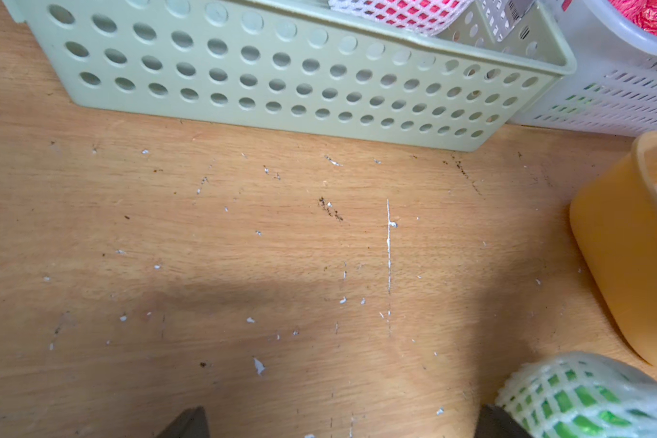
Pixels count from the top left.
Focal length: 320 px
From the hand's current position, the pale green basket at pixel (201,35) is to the left.
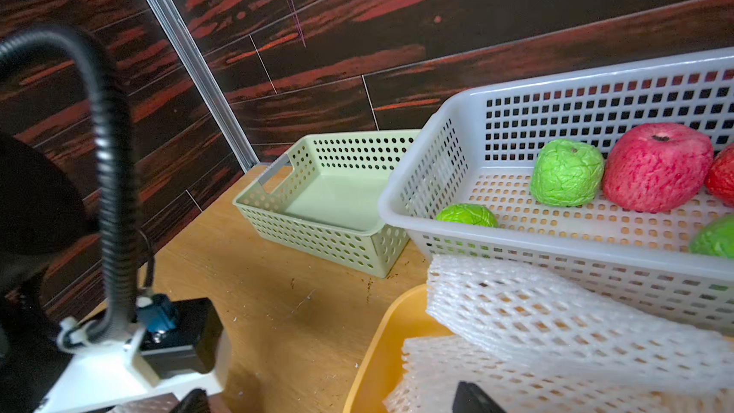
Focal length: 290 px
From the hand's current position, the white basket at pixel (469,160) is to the right.
